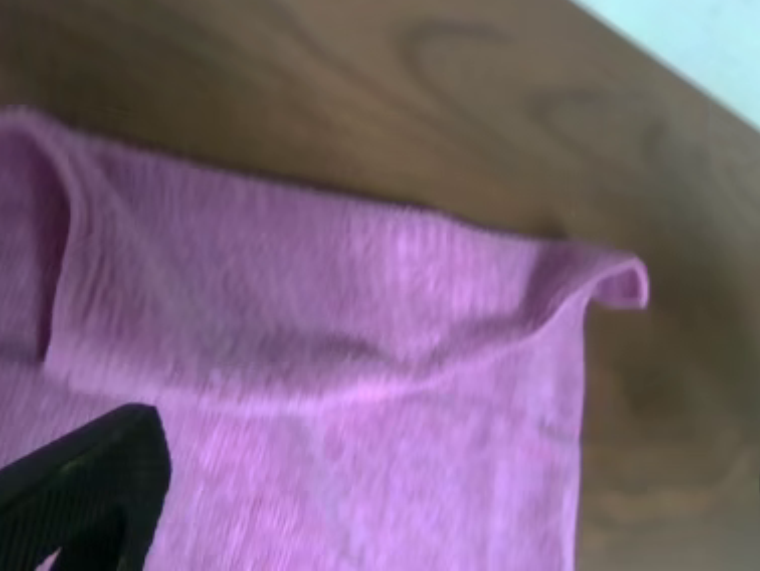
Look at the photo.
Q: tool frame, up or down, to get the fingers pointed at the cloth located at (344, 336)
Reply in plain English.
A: Move the gripper down.
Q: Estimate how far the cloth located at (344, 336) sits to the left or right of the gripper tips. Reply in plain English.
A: That's 44 mm left.
